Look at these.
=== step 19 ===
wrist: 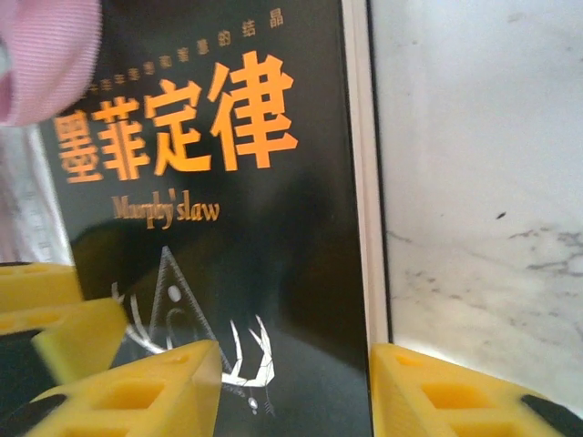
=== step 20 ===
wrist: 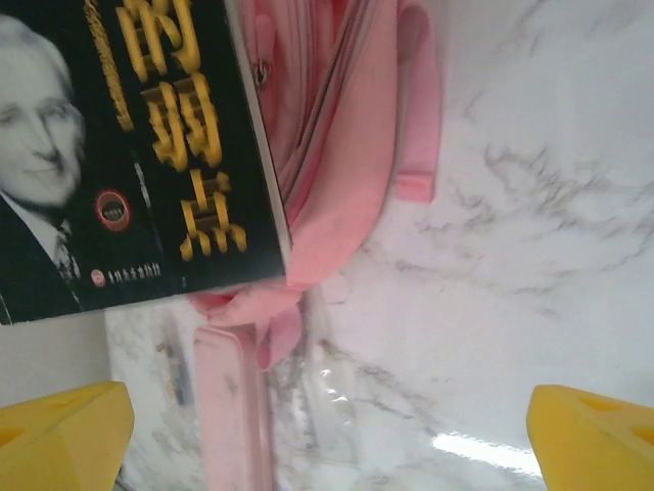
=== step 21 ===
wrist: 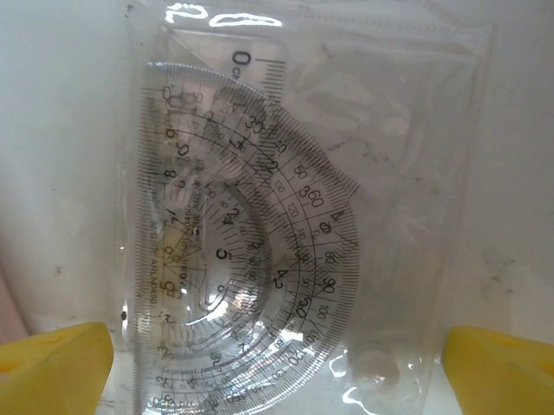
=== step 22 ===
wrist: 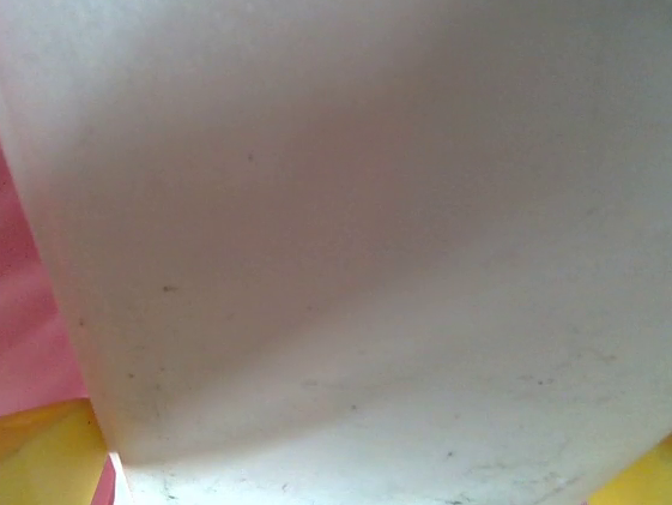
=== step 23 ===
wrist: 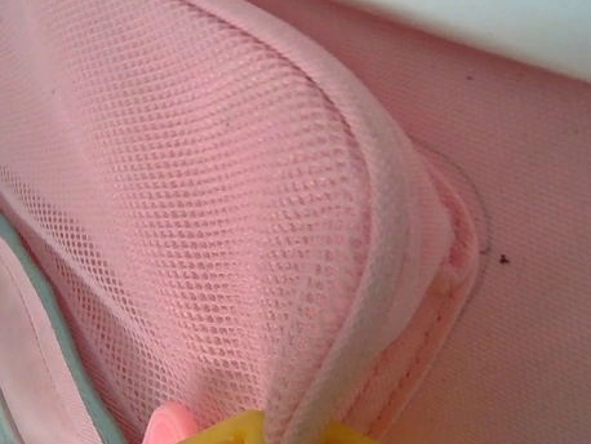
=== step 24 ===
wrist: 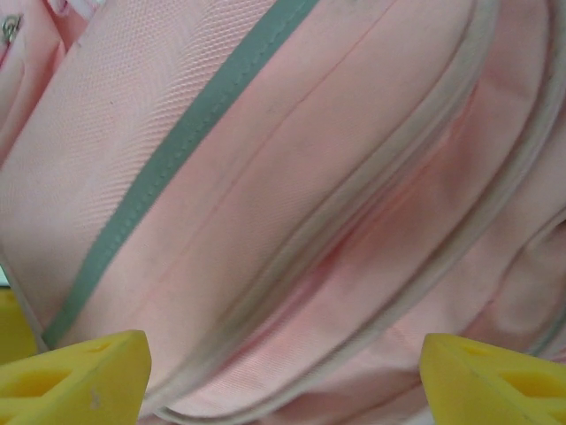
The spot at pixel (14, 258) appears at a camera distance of 0.165 meters.
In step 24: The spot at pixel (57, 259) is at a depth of 0.152 meters.
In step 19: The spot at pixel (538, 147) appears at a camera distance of 0.076 meters.
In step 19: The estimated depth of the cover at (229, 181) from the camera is 0.101 meters.
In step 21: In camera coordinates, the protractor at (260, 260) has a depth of 0.092 meters.
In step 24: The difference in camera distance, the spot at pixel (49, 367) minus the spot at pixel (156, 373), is -0.058 meters.
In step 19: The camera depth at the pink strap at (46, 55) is 0.112 meters.
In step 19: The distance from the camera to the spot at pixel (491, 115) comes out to 0.079 meters.
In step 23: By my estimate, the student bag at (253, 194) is 0.090 meters from the camera.
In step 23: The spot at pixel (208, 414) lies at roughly 0.100 meters from the camera.
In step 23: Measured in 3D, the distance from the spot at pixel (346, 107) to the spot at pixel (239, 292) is 0.037 meters.
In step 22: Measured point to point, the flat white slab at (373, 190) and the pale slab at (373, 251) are 0.009 meters apart.
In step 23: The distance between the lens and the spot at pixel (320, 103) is 0.084 meters.
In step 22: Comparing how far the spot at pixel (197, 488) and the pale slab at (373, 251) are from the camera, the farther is the spot at pixel (197, 488).
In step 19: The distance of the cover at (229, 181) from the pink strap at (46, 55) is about 0.073 meters.
